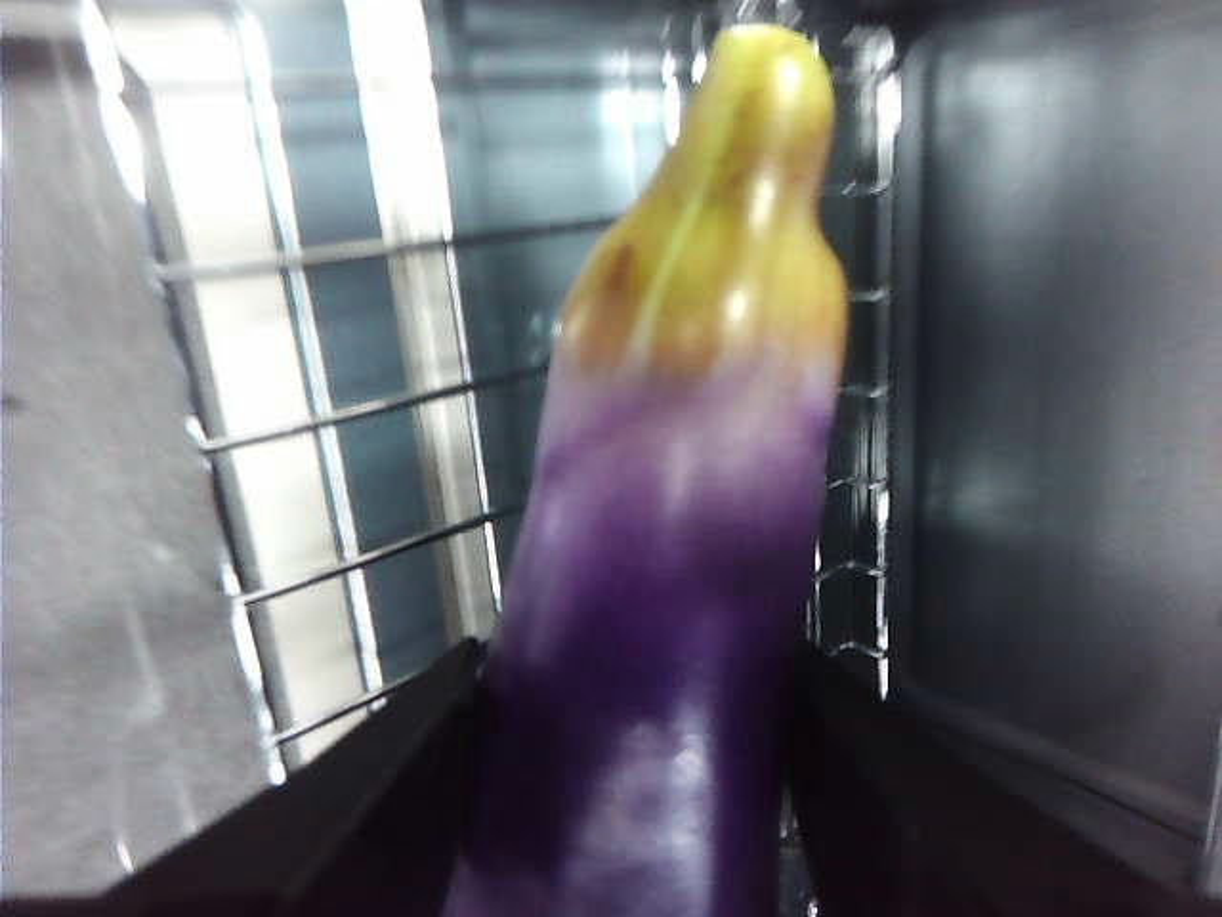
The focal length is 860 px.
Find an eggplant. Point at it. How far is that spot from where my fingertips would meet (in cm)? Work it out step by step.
Where the fingertips would meet: pixel (633, 662), depth ≈ 12.3 cm
Eggplant: pixel (646, 640), depth ≈ 9.8 cm
Forward = object depth - fingertip depth = 9.8 - 12.3 = -2.5 cm
Right of the fingertips ≈ 0.1 cm
Down from the fingertips ≈ -0.9 cm
Distance = √(forward² + right² + down²) = √((-2.5)² + 0.1² + (-0.9)²) = 2.7 cm
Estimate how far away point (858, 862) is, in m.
0.09
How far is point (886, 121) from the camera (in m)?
0.25
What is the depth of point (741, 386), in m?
0.10
